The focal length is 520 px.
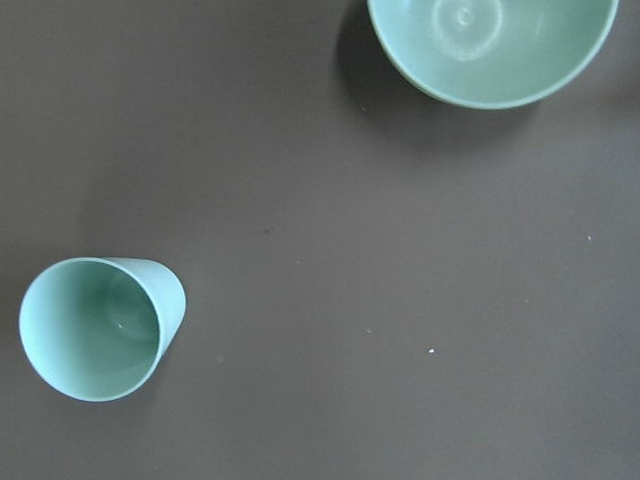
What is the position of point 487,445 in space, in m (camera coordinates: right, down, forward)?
(0.113, 0.139, 0.353)

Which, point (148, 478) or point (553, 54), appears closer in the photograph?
point (553, 54)

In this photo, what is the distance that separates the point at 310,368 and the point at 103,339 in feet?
0.447

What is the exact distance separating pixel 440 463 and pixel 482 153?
0.688ft

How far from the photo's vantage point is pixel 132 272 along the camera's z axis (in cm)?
28.2

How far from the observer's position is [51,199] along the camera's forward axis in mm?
349

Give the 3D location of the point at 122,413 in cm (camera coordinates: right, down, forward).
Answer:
(-13.6, 12.1, 35.7)

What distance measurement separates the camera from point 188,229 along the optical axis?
13.72 inches

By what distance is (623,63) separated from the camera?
0.335 m

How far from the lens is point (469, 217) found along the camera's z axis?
34.4cm

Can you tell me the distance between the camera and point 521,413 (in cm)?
35.1

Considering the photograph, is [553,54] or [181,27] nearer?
[553,54]

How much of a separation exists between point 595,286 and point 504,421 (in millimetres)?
108

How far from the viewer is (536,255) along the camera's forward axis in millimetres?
344

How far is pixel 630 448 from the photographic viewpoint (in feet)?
1.151

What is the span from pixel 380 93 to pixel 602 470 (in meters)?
0.292

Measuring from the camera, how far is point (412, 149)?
342 millimetres

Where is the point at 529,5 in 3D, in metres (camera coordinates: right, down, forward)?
(0.126, -0.141, 0.318)

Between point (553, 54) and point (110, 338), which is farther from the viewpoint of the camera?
point (110, 338)

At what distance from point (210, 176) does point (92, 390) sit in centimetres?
14.9

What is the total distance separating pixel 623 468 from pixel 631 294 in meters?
0.118
